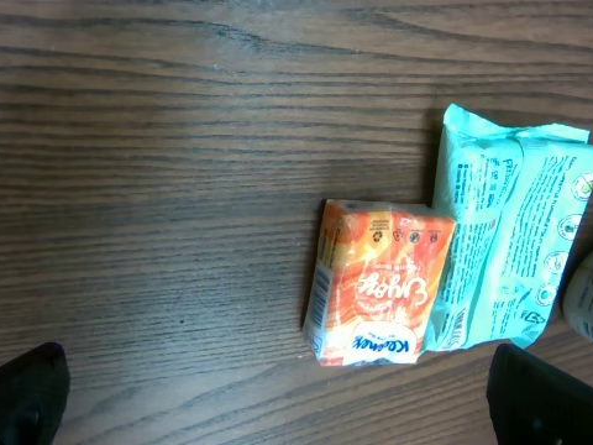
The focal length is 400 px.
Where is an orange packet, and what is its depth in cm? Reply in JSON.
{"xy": [383, 239], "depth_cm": 16.6}
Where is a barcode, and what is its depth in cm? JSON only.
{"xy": [323, 277], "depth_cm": 17.8}
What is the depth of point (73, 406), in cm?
18.7
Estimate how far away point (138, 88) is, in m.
0.15
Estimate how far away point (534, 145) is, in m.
0.17
